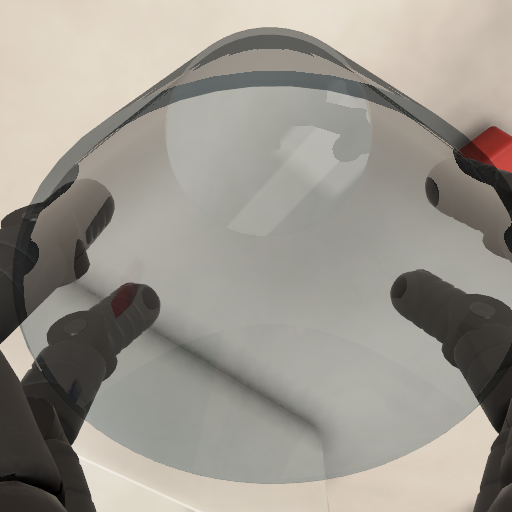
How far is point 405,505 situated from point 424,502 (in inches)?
1.18

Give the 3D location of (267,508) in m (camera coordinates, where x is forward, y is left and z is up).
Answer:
(0.456, -0.012, -0.262)

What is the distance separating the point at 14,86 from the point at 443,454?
697 millimetres

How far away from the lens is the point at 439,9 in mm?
346

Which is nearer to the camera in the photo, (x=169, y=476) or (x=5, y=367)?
(x=5, y=367)

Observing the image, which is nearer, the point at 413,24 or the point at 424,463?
the point at 413,24

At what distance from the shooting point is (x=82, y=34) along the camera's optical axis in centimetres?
36.2

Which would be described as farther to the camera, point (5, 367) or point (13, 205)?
point (13, 205)

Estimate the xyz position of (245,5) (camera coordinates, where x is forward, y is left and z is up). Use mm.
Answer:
(348, 8, 198)

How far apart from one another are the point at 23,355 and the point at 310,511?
348 millimetres

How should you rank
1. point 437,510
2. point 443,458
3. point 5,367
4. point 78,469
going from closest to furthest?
point 5,367 < point 78,469 < point 443,458 < point 437,510

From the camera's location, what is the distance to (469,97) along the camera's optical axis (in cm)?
38.0

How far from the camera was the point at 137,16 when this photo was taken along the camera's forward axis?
35.4 cm

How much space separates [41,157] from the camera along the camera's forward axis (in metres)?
0.418

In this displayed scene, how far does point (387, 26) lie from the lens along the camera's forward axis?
13.91 inches

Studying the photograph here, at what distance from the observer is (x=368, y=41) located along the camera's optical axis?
359 millimetres

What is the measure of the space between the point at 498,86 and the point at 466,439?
478mm

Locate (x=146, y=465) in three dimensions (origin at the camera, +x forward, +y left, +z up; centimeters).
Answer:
(39.8, 9.9, -19.0)

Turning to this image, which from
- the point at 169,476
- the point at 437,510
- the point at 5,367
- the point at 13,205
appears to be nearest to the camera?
the point at 5,367

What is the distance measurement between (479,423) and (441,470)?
112mm

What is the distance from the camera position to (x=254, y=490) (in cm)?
46.1

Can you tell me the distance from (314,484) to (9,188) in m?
0.472

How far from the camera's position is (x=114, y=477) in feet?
2.226
